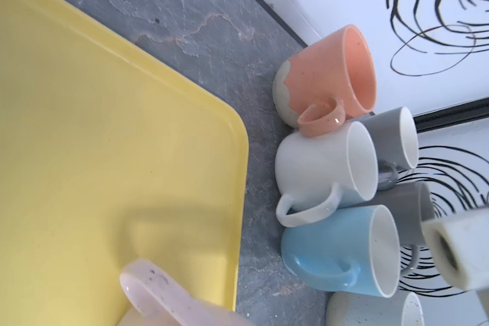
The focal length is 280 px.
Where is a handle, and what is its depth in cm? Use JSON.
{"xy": [155, 293], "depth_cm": 15.7}
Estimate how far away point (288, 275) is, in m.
0.34
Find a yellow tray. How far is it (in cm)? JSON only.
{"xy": [25, 157], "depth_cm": 16.6}
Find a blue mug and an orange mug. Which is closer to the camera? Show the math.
Blue mug: pixel (341, 253), depth ≈ 26.4 cm
Orange mug: pixel (324, 87), depth ≈ 29.7 cm
Compare the depths: 26.4 < 29.7
Closer: blue mug
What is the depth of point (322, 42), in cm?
30.7
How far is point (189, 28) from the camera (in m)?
0.27
